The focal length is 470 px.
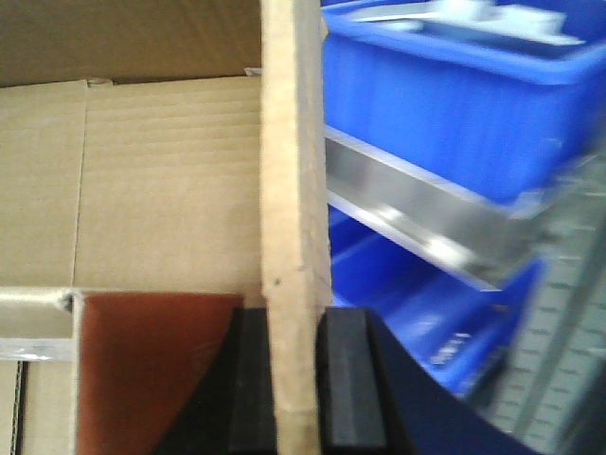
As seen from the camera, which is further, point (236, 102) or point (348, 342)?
point (236, 102)

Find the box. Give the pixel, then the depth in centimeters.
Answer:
(162, 180), 26.9 centimeters

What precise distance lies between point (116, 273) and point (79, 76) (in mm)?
128

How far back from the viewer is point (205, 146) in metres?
0.288

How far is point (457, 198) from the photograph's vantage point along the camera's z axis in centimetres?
50.4

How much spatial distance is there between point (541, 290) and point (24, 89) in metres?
0.621

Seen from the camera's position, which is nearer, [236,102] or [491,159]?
[236,102]

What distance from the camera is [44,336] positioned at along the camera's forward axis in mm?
156

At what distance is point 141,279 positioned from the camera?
10.40 inches

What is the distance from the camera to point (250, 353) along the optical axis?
8.5cm

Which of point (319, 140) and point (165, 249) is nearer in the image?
point (319, 140)

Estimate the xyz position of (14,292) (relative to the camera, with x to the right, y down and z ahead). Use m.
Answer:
(-0.087, 0.024, 0.142)

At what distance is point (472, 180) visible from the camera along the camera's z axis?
1.625ft

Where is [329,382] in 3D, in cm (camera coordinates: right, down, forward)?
(0.5, 2.9, 7.9)

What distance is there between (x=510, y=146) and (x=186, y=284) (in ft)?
1.104

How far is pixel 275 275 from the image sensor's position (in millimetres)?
82

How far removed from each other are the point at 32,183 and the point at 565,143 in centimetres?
47.4

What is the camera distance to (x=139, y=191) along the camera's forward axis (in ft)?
0.882
